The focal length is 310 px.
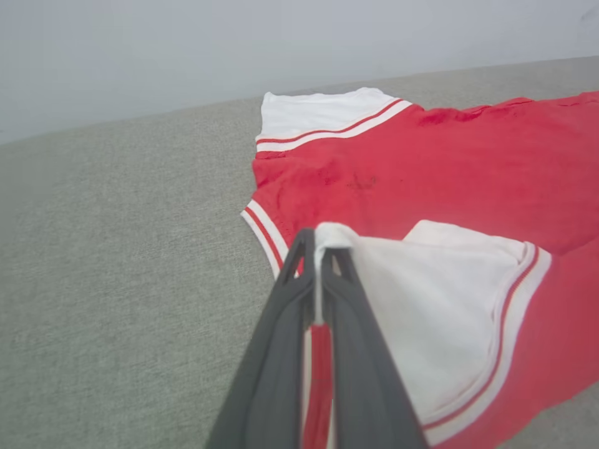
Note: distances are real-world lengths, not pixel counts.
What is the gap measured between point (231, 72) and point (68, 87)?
23.4 centimetres

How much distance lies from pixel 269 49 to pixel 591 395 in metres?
0.534

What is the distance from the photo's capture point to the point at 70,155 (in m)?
0.310

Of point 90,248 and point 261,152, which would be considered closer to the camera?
point 90,248

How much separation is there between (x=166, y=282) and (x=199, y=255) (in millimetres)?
26

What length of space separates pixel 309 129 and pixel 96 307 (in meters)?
0.218

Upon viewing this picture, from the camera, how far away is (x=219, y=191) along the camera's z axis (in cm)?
25.3

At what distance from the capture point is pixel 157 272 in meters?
0.210

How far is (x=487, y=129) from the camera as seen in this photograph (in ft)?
0.928

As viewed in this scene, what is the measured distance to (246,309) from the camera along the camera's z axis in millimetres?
189

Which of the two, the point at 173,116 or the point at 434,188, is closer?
the point at 434,188

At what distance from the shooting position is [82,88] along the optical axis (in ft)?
1.515

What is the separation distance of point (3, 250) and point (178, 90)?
34.7 centimetres

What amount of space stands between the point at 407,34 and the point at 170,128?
0.426 metres

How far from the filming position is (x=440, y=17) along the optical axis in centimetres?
48.3

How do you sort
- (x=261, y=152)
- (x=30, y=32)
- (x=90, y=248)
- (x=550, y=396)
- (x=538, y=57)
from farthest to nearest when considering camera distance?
(x=538, y=57) → (x=30, y=32) → (x=261, y=152) → (x=90, y=248) → (x=550, y=396)

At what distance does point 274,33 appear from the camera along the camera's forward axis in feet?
1.494

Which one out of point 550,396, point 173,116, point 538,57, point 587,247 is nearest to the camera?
point 550,396

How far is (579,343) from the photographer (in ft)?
0.503

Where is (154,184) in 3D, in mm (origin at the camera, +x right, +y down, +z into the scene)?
(-120, -33, 266)

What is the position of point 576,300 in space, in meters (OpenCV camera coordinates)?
(0.162, 0.045, 0.160)

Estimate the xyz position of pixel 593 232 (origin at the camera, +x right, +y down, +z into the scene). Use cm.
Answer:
(21.7, 0.6, 19.9)
